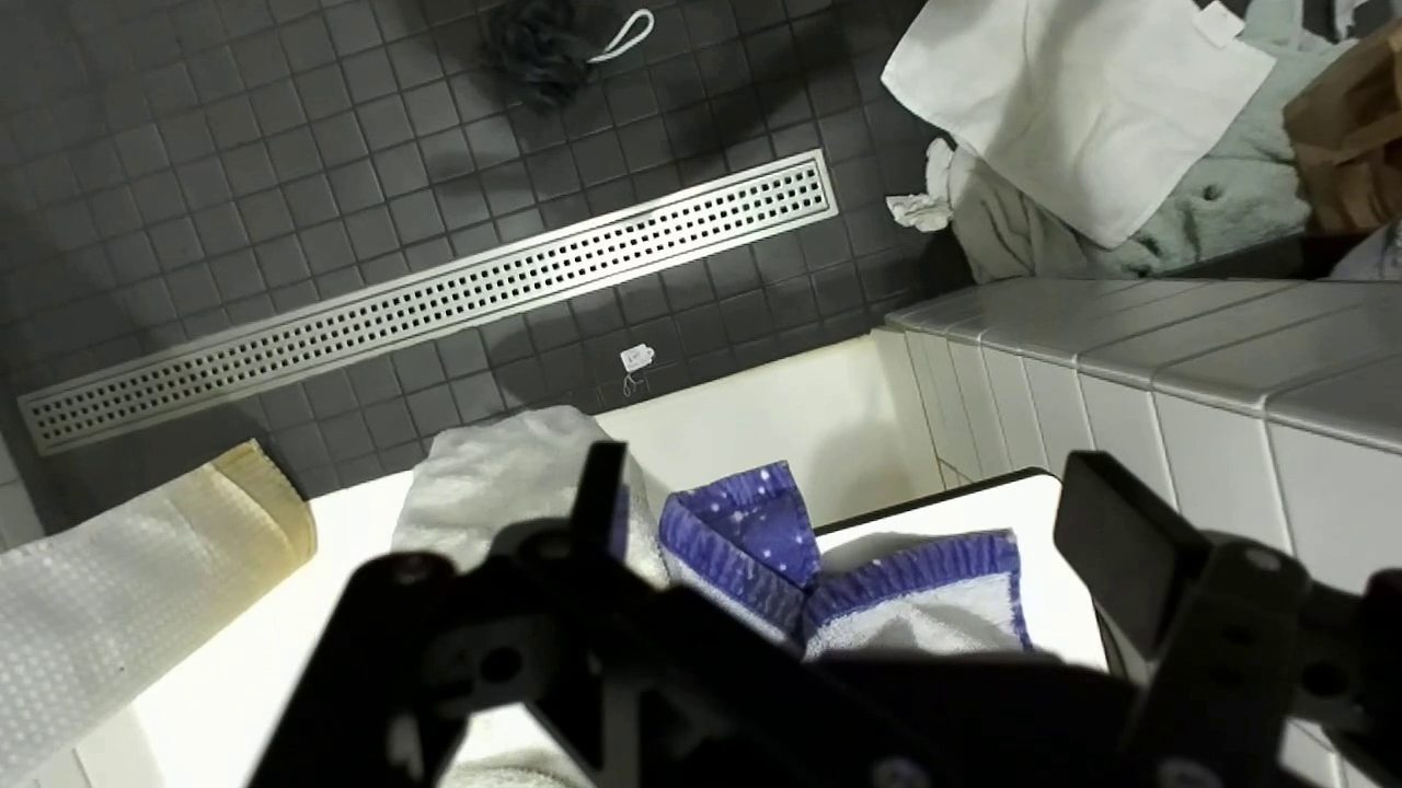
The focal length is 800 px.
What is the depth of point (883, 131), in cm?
86.4
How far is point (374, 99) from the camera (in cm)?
86.9
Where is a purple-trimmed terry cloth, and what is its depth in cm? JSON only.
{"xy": [920, 575], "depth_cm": 38.2}
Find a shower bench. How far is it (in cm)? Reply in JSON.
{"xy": [986, 511], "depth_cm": 39.9}
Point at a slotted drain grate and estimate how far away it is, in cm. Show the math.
Position in the image: (438, 300)
Edge pixels: (419, 273), (439, 338)
Size in the image = √((439 - 419)² + (338 - 273)²) = 68 px
Physical size ≈ 7.5 cm
Distance from the camera = focal length × physical size / size in the image = 800 × 7.5 / 68 = 88.2 cm
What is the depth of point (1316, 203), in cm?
74.4
